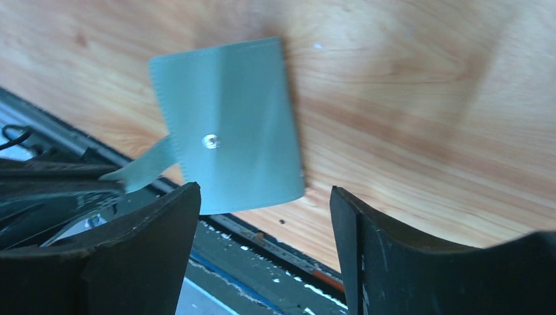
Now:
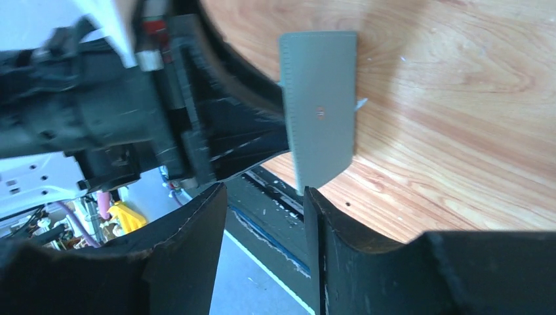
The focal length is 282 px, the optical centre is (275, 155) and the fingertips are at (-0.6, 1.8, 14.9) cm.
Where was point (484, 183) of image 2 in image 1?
[425, 189]
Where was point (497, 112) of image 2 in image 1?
[433, 106]
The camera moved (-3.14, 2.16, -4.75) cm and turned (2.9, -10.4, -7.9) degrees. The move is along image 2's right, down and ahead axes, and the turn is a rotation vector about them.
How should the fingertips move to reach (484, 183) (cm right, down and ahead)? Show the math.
In image 1: (425, 189)
Lens distortion: small
Without the rotation = (425, 189) rotated by (-2.9, 10.4, 7.9) degrees = (492, 236)
Shift in y = 236 - 183 = 53 px
Pixels from centre = 236 - 155 = 81 px
Depth = (focal length * move down - pixels from centre * move ahead) / shift = (282 * 2.16 - 81 * (-4.75)) / 53 = (609.12 - (-384.75)) / 53 = 993.87 / 53 = 18.8 cm
Right of the camera: about 14.1 cm
Down from the camera: about 1.8 cm
From the fingertips = (right, down, depth) - fingertips = (14.1, 1.8, 18.8) - (-0.6, 1.8, 14.9) = (14.7, 0.0, 3.9) cm
Between the fingers? no
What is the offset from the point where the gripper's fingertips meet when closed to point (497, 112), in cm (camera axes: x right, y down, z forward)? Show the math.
In image 1: (433, 106)
Lens distortion: small
Without the rotation = (433, 106) rotated by (-2.9, 10.4, 7.9) degrees = (513, 144)
Shift in y = 144 - 112 = 32 px
Pixels from centre = 144 - 155 = -11 px
Depth = (focal length * move down - pixels from centre * move ahead) / shift = (282 * 2.16 - (-11) * (-4.75)) / 32 = (609.12 - 52.25) / 32 = 556.87 / 32 = 17.4 cm
Right of the camera: about 13.9 cm
Down from the camera: about -2.7 cm
From the fingertips = (right, down, depth) - fingertips = (13.9, -2.7, 17.4) - (-0.6, 1.8, 14.9) = (14.5, -4.5, 2.5) cm
Between the fingers? no
